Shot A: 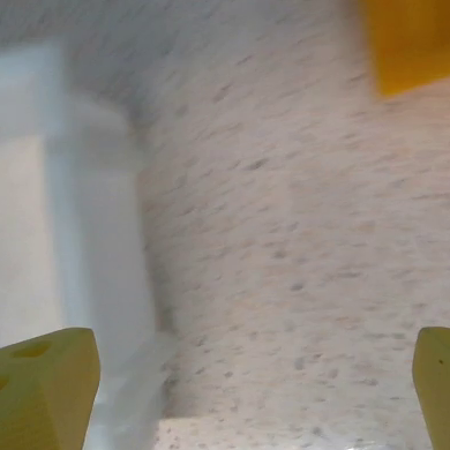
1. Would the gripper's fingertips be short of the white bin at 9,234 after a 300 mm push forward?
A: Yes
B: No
B
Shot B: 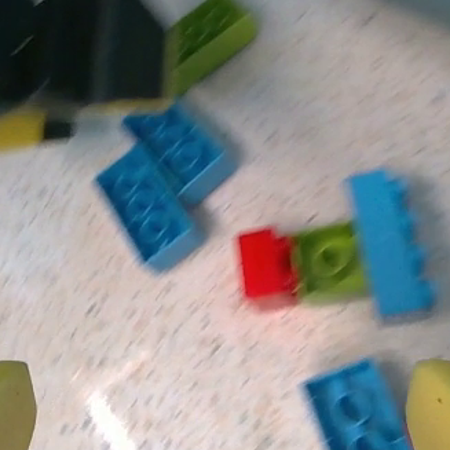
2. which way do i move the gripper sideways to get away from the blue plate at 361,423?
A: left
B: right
A
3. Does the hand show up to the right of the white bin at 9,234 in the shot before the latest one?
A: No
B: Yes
B
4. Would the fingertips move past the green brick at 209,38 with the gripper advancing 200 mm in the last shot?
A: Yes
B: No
B
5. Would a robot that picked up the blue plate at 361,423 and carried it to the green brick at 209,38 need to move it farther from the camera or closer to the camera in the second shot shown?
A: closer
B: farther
B
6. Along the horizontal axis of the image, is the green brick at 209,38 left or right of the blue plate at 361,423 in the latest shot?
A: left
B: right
A
